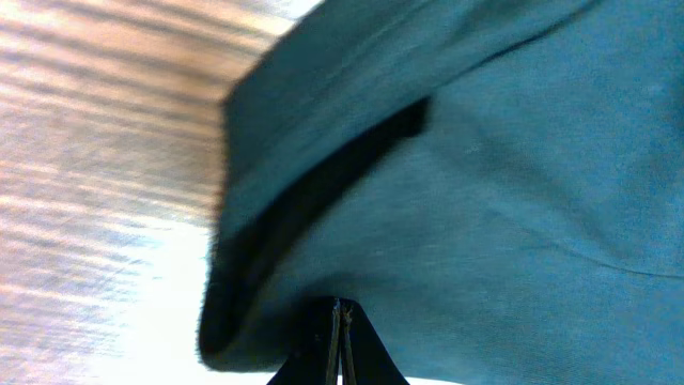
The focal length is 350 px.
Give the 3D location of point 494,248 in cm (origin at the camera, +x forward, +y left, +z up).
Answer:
(13.1, -5.7, -2.1)

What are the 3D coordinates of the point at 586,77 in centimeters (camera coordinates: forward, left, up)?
(11.7, -8.3, 4.0)

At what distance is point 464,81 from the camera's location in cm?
11.0

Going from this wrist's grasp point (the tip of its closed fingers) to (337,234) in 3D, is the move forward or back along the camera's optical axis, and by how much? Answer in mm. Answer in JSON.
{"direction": "forward", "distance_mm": 19}

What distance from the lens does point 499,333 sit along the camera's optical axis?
0.145m

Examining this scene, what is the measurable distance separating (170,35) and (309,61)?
0.038 meters

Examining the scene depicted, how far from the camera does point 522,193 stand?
124mm

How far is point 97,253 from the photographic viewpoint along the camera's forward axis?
0.346 ft

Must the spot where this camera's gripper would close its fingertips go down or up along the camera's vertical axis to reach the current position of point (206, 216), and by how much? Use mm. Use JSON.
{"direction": "up", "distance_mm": 27}

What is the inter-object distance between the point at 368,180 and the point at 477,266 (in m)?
0.057

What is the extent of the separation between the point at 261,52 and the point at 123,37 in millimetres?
36

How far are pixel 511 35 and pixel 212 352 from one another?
0.472 feet

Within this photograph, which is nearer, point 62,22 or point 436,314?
point 62,22

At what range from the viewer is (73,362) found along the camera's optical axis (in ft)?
0.375

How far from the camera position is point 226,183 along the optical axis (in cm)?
10.6

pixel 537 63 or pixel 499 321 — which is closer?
pixel 537 63

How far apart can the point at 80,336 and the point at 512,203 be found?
0.504 ft

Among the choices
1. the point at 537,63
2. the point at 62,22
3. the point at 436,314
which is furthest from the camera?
the point at 436,314

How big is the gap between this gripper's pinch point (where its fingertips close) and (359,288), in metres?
0.030

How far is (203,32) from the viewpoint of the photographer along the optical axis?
9.4 cm

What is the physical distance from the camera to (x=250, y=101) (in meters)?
0.100

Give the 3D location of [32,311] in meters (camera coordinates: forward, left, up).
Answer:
(0.107, 0.097, -0.037)

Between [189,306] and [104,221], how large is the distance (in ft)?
0.124

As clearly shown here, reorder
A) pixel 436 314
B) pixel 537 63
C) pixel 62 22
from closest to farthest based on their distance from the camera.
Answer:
pixel 62 22
pixel 537 63
pixel 436 314

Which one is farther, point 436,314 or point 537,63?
point 436,314

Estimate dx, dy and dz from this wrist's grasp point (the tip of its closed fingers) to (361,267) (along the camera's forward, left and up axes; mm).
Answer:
(26, -7, 8)

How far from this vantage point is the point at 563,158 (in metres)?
0.125
